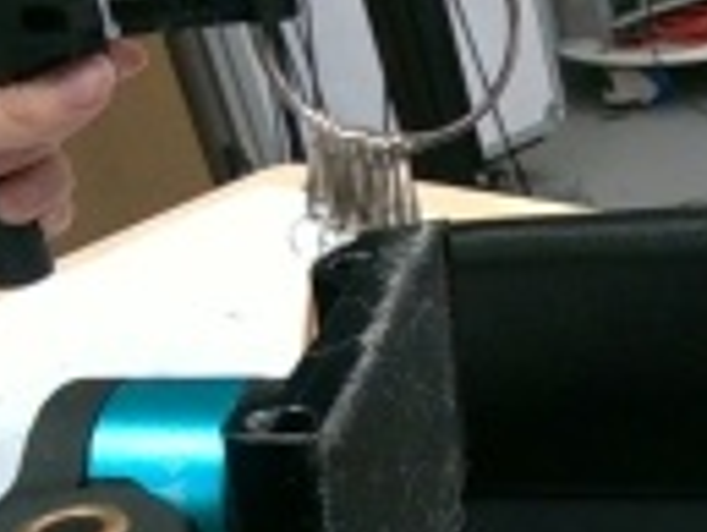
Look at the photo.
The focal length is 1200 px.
Q: What depth would a depth sensor at the camera report for point x=485, y=331, in mm? No need to be exact.
A: 377 millimeters.
Q: What depth would a depth sensor at the camera report for point x=435, y=24, in mm? No need to be exact.
A: 1583 millimeters.
Q: What depth would a depth sensor at the camera report for point x=139, y=30, in mm? No need to be exact.
A: 396 millimeters.
Q: What depth would a depth sensor at the camera report for point x=649, y=331, in mm? No need to be exact.
A: 350 millimeters.
Q: What depth would a depth sensor at the camera report for point x=123, y=200, in mm? No need to be exact.
A: 2180 millimeters.
Q: What depth would a depth sensor at the camera report for point x=57, y=293, in mm? No need to be exact.
A: 734 millimeters.
Q: Quick one: depth of point x=660, y=260, in mm? No need to be exact.
A: 340 millimeters.
